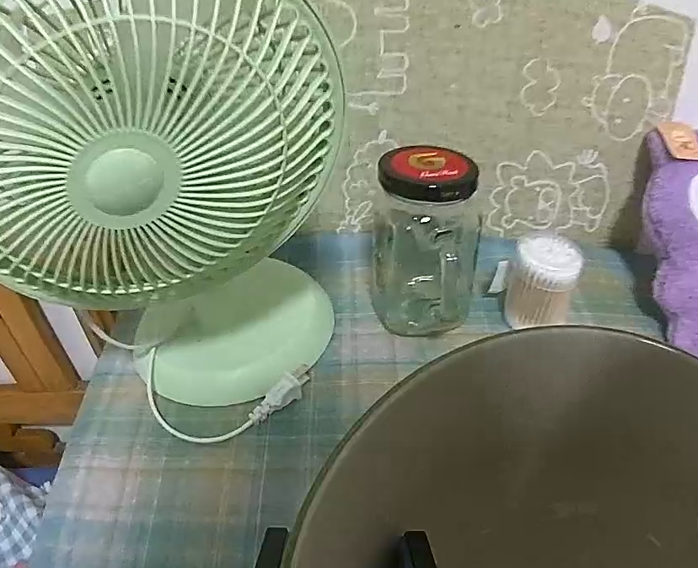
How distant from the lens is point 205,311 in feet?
1.320

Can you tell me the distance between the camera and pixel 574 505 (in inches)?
4.72

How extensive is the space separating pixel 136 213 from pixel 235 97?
6.9 cm

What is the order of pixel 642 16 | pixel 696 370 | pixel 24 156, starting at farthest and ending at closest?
pixel 642 16, pixel 24 156, pixel 696 370

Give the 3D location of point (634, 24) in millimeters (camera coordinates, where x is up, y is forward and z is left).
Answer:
(247, 372, -246)

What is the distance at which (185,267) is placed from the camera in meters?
0.258

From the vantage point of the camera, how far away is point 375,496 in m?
0.096

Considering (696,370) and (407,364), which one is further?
(407,364)

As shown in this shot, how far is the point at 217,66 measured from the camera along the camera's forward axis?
0.195 m

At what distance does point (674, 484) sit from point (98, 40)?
250 millimetres

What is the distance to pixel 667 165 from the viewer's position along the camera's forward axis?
40.2cm

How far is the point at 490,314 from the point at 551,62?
23.6 centimetres

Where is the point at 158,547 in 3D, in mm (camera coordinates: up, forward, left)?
(-160, 279, 122)

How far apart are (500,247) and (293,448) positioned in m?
0.295

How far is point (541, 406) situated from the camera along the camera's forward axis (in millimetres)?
115

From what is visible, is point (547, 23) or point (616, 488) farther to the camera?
point (547, 23)

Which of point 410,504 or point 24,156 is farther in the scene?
point 24,156

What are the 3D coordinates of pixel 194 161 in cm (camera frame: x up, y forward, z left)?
(5.6, 21.7, 6.6)

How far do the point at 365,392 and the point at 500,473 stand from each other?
0.261 metres

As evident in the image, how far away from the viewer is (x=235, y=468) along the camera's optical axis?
0.326 metres

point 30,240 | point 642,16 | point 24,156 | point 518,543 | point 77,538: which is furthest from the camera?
point 642,16

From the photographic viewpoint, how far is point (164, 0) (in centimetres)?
18.1

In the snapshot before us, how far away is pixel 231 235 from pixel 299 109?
0.071m
